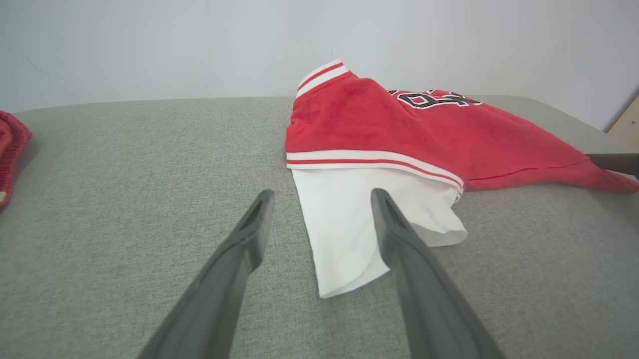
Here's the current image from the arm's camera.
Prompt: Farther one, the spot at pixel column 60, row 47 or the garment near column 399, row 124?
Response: spot at pixel column 60, row 47

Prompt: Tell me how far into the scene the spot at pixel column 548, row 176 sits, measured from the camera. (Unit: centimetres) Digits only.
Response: 25

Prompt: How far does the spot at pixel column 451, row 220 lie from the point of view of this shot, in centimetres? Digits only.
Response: 19

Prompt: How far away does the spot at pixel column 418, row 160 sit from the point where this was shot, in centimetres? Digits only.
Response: 23

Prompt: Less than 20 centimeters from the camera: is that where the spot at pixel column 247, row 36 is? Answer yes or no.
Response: no

